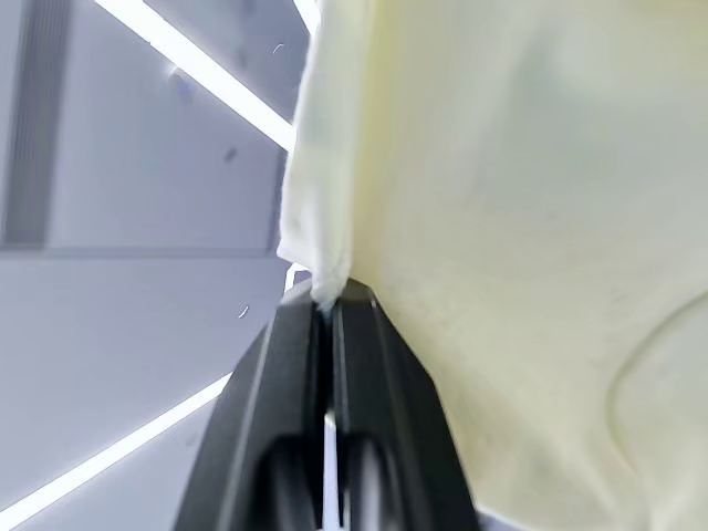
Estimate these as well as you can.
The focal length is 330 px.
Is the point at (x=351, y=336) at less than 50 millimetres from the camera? No.
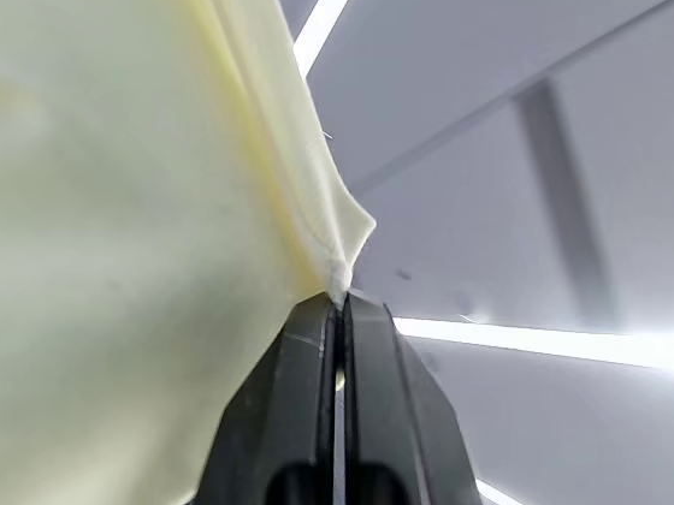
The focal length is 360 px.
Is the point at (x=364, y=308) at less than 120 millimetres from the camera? Yes.
